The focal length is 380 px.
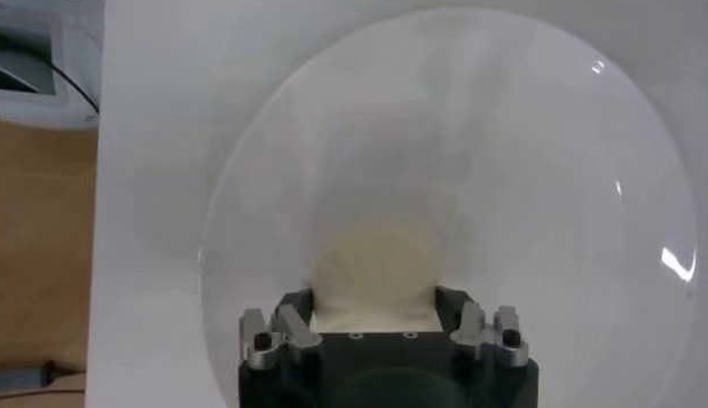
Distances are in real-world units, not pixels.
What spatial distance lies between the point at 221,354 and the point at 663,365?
304 millimetres

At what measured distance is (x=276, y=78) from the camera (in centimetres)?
22.4

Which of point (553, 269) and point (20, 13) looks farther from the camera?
point (20, 13)

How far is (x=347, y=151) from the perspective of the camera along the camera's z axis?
0.223 meters

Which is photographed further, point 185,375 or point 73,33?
point 73,33

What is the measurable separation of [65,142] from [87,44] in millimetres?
340

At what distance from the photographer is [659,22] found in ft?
0.835

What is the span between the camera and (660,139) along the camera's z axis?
0.781 ft

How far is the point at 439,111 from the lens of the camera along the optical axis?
0.749 feet

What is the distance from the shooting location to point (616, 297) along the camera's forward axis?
258 millimetres

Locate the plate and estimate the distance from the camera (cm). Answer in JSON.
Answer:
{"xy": [503, 166], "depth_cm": 23.9}

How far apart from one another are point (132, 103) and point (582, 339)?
32.6 centimetres

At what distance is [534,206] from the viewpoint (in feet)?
0.804

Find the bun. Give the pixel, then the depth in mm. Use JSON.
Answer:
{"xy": [378, 263], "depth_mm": 230}

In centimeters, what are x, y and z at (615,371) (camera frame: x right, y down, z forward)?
(18.7, 12.0, 26.3)

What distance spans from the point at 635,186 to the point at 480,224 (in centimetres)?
10.8

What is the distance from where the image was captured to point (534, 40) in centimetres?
21.8

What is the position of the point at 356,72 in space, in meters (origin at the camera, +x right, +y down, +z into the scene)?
(0.002, -0.072, 0.210)
